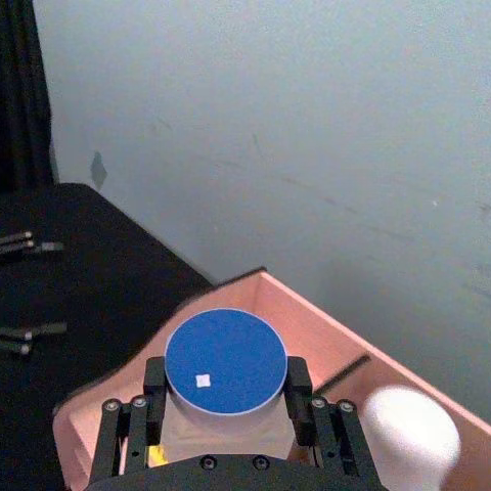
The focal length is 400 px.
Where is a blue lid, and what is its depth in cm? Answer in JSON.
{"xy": [224, 355], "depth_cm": 15.0}
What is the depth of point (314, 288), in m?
0.421
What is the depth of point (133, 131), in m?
0.618
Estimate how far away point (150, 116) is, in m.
0.567
